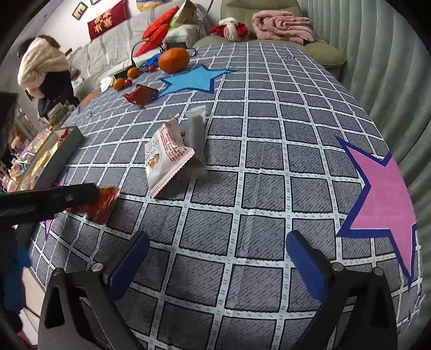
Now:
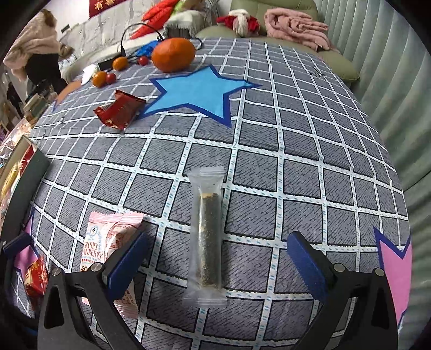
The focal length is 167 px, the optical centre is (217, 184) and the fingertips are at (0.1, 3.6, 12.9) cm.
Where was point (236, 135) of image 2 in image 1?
[216, 96]
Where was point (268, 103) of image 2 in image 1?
[241, 79]
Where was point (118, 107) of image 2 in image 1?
[140, 92]
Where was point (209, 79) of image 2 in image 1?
[201, 73]
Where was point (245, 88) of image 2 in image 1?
[225, 73]
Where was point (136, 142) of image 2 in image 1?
[154, 110]
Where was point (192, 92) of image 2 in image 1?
[189, 81]
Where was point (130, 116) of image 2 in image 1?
[148, 98]
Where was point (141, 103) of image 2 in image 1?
[155, 91]
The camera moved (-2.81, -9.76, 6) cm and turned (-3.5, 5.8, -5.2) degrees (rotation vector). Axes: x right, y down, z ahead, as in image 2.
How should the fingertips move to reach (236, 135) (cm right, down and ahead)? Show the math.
In image 1: (216, 96)
Lens distortion: too large to triangulate
Depth by eye ≈ 15.4 cm
Right of the camera ≈ 1.8 cm
Down from the camera ≈ -4.7 cm
Offset = (right, down, depth) − fingertips = (1.8, -4.7, 15.4) − (0.1, 3.6, 12.9) = (1.7, -8.3, 2.5) cm
Would closing now pinch that exact spot? no
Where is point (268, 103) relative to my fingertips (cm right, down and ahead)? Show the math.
In image 1: (241, 79)
Lens distortion: too large to triangulate
Depth by eye ≈ 18.2 cm
Right of the camera ≈ 6.4 cm
Down from the camera ≈ -10.0 cm
Offset = (right, down, depth) − fingertips = (6.4, -10.0, 18.2) − (0.1, 3.6, 12.9) = (6.3, -13.6, 5.3) cm
Would closing now pinch that exact spot? no
